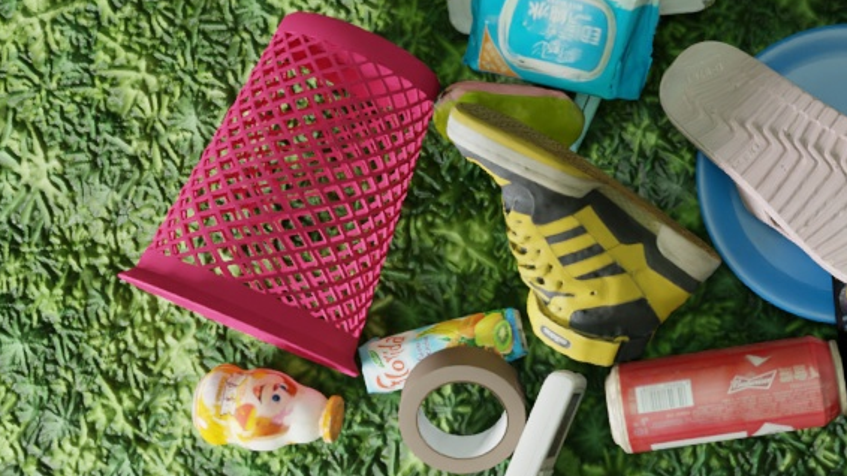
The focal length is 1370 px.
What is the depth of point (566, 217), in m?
0.940
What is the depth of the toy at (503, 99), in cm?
102.1
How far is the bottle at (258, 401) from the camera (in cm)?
104.8
